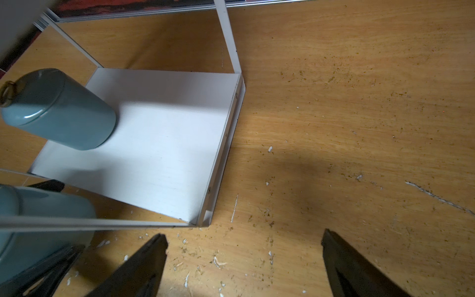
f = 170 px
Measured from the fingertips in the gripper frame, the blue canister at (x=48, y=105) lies 21 centimeters left, 5 centimeters up and 11 centimeters forward.
